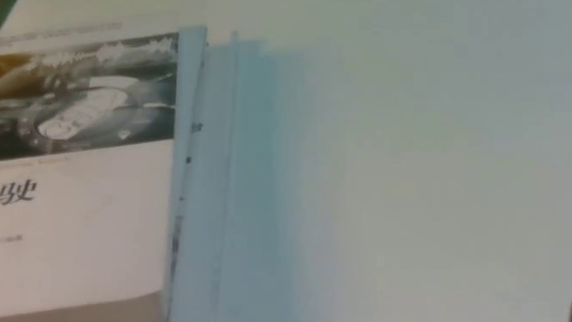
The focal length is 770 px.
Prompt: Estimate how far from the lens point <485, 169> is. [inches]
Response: approx. 14.5 inches

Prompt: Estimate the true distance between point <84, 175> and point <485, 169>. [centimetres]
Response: approx. 18.7 centimetres

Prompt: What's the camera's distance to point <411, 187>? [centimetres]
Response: approx. 36.7 centimetres

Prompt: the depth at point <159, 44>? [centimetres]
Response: approx. 46.5 centimetres

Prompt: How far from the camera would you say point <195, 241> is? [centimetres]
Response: approx. 35.7 centimetres

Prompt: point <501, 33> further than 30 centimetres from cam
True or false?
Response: true

